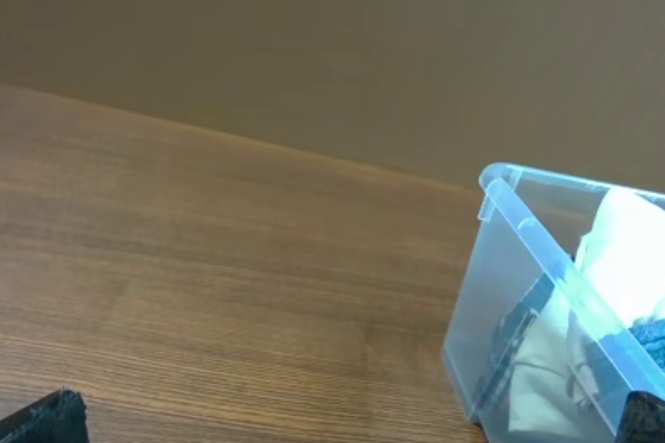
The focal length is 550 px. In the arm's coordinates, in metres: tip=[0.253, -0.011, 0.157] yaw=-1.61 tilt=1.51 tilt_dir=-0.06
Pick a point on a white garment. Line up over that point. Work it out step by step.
White garment: at (657, 271)
Spot straight below the gripper: below the image
Gap right in the image ≈ 0.167 m
Gap up in the image ≈ 0.162 m
Image right, in the arm's axes = (cos(yaw), sin(yaw)) = (cos(-1.61), sin(-1.61)) = (-0.039, -0.999)
Image up, in the arm's axes = (-sin(yaw), cos(yaw)) = (0.999, -0.039)
Move = gap right · image right + gap up · image up = 0.167 · (-0.039, -0.999) + 0.162 · (0.999, -0.039) = (0.155, -0.173) m
New position = tip + move = (0.253, -0.011) + (0.155, -0.173) = (0.408, -0.184) m
Length of the move = √(0.155² + (-0.173)²) = 0.232 m
Lined up before the move (within 0.02 m)? 0.232 ≥ 0.02, so no
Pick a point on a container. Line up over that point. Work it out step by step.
Container: at (484, 340)
Spot straight below the gripper: below the image
Gap right in the image ≈ 0.111 m
Gap up in the image ≈ 0.181 m
Image right, in the arm's axes = (cos(yaw), sin(yaw)) = (cos(-1.61), sin(-1.61)) = (-0.039, -0.999)
Image up, in the arm's axes = (-sin(yaw), cos(yaw)) = (0.999, -0.039)
Move = gap right · image right + gap up · image up = 0.111 · (-0.039, -0.999) + 0.181 · (0.999, -0.039) = (0.176, -0.118) m
New position = tip + move = (0.253, -0.011) + (0.176, -0.118) = (0.429, -0.129) m
Length of the move = √(0.176² + (-0.118)²) = 0.212 m
Lined up before the move (within 0.02 m)? 0.212 ≥ 0.02, so no
